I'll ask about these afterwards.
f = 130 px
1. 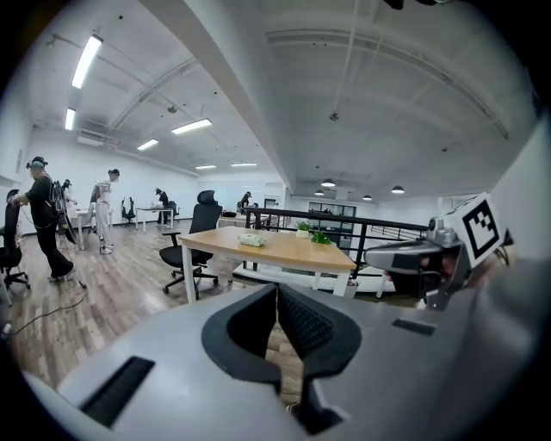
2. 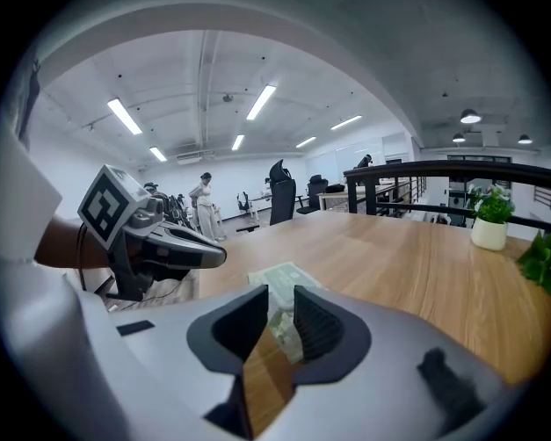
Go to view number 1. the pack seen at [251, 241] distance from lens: 0.86 m
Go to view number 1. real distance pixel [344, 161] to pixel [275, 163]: 3.56 m
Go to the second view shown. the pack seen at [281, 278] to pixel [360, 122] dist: 6.06 m
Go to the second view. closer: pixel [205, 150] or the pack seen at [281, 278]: the pack seen at [281, 278]
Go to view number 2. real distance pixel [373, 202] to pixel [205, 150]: 5.77 m
